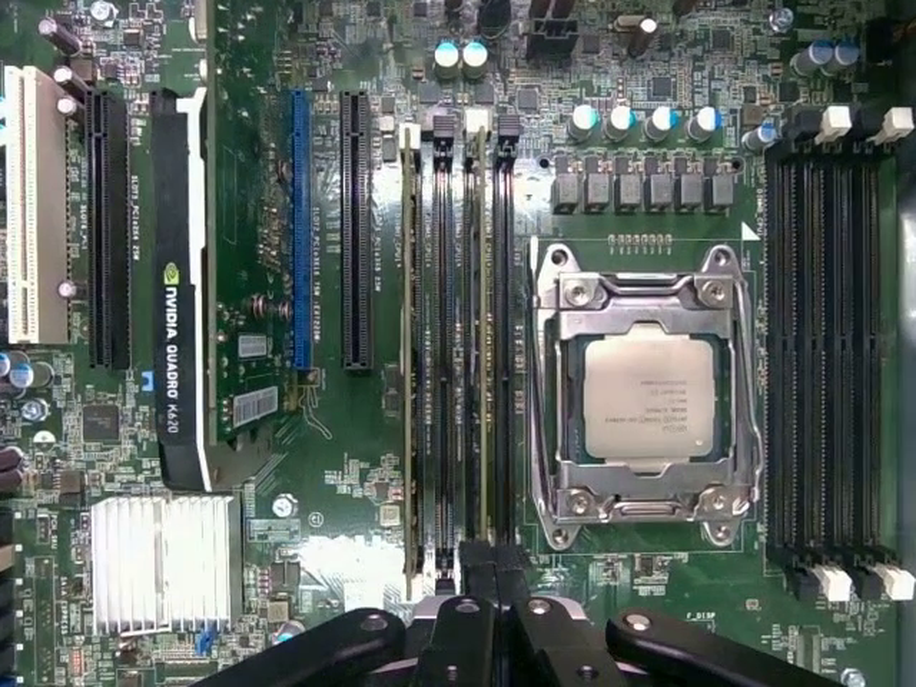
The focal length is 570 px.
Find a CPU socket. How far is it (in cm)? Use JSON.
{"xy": [644, 432], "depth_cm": 18.6}
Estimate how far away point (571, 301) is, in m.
0.186
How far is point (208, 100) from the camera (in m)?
0.119
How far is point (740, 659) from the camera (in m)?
0.092
